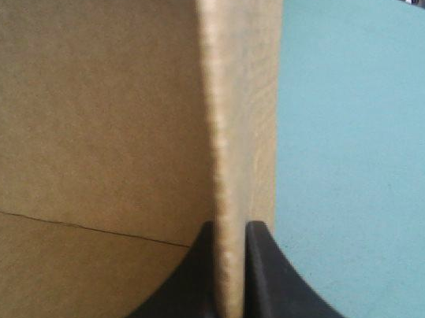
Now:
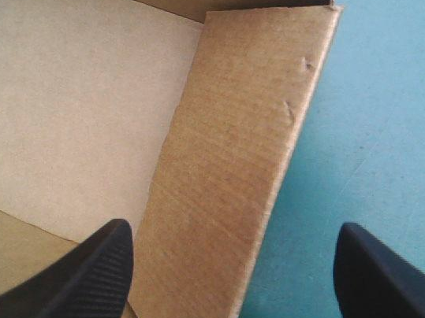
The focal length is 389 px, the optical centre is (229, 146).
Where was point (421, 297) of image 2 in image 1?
on the gripper
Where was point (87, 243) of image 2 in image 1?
on the gripper
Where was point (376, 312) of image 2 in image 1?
on the gripper
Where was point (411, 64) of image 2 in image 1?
[329, 196]
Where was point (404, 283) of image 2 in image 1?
on the gripper
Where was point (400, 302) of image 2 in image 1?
on the gripper
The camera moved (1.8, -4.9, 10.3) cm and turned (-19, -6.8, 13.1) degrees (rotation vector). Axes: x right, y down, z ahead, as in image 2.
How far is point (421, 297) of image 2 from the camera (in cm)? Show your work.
Same point in image 1: it moves with the camera, so can't triangulate
Depth by eye ≈ 7.9 cm
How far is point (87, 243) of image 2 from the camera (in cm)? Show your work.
Same point in image 1: it moves with the camera, so can't triangulate
Depth by eye ≈ 10.0 cm
